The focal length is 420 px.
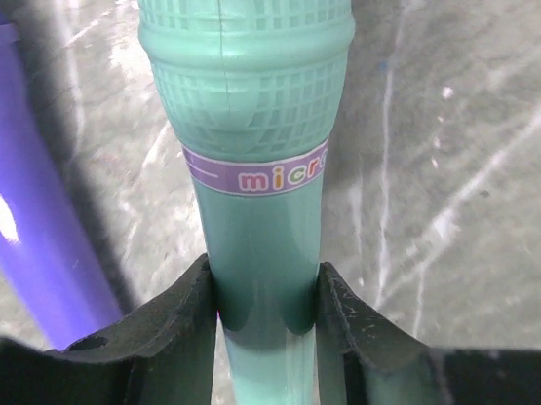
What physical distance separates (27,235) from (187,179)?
6.4cm

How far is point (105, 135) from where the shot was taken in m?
0.178

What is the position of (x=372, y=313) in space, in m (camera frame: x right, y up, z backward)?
(0.023, -0.025, -0.092)

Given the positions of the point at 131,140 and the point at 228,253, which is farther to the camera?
the point at 131,140

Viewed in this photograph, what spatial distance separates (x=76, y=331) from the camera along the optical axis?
0.185 m

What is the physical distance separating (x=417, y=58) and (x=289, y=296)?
0.337 ft

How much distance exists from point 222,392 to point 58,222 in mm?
140

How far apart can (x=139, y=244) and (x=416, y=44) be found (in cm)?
14.8

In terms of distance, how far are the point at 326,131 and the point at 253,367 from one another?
0.087 metres

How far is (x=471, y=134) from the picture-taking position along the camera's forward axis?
17.1cm

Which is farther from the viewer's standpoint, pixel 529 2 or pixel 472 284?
pixel 472 284

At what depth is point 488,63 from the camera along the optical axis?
0.520ft

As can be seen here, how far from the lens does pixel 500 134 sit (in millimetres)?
170

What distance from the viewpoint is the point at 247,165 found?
0.318ft

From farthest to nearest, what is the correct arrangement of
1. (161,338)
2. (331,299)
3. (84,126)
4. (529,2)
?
(84,126) → (529,2) → (331,299) → (161,338)

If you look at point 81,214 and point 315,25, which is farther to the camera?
point 81,214

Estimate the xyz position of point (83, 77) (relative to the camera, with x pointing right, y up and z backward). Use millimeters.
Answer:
(-73, 49, -168)

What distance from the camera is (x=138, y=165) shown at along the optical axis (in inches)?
7.22

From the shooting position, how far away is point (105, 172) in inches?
7.31

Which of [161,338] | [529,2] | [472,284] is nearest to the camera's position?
[161,338]

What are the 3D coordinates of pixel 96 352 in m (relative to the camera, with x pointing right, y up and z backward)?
(-0.028, -0.024, -0.068)

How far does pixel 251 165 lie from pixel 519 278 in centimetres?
17.0

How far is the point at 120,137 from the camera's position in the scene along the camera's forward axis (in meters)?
0.178
